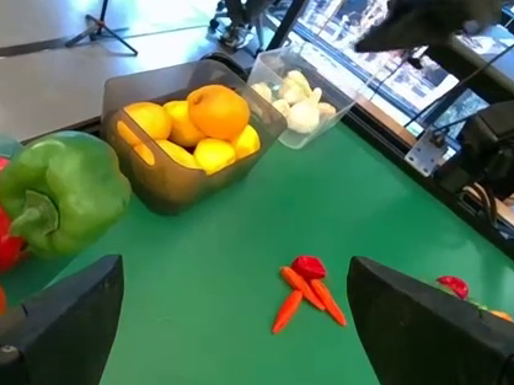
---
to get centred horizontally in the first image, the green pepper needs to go right.
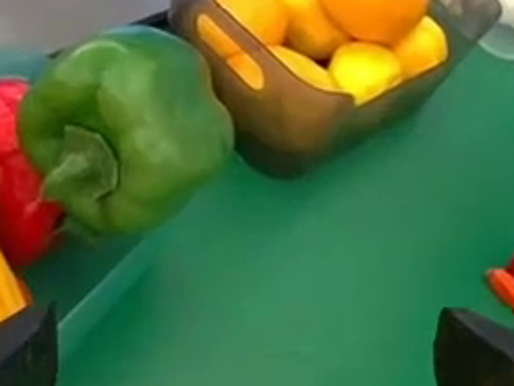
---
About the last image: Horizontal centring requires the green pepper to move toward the right.
